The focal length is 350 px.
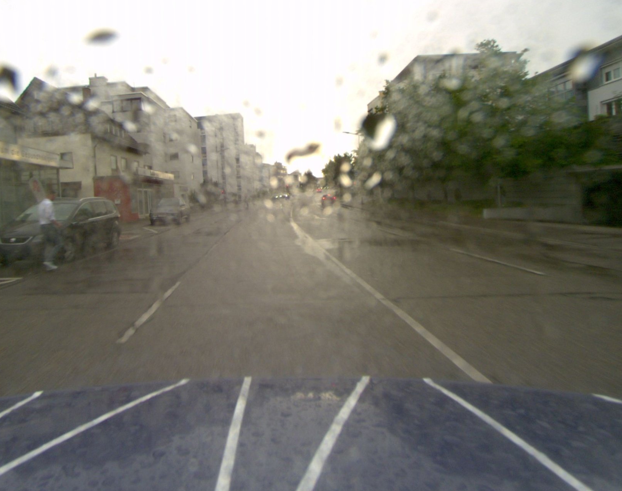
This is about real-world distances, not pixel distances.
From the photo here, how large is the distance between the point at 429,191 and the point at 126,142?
27.0 meters

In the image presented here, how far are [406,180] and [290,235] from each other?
86.0ft

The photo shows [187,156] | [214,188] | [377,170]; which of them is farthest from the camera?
[214,188]

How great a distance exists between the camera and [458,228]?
16.1m

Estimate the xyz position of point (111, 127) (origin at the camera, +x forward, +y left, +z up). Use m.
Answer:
(24.68, 15.99, 9.37)

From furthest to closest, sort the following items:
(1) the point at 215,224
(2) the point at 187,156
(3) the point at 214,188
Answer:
(3) the point at 214,188 > (2) the point at 187,156 > (1) the point at 215,224

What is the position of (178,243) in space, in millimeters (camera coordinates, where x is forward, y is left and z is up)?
(12830, 5147, 43)

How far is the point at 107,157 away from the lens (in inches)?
939

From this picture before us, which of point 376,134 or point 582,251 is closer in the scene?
point 582,251

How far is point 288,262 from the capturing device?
9.20m

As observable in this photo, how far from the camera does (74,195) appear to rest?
2209 centimetres

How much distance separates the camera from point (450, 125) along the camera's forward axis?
19004 mm

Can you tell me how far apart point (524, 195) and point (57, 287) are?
22457 millimetres

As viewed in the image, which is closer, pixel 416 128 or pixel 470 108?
pixel 470 108

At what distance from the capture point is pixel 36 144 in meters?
21.2

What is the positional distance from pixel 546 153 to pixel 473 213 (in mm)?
4202

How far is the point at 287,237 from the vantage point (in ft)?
47.3

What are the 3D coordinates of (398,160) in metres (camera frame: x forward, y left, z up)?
(27.43, -6.31, 6.51)

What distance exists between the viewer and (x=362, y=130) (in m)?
35.6

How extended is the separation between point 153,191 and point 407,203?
71.2ft

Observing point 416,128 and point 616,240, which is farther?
point 416,128

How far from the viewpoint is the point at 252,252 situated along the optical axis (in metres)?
10.8

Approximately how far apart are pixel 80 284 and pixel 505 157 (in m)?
18.2
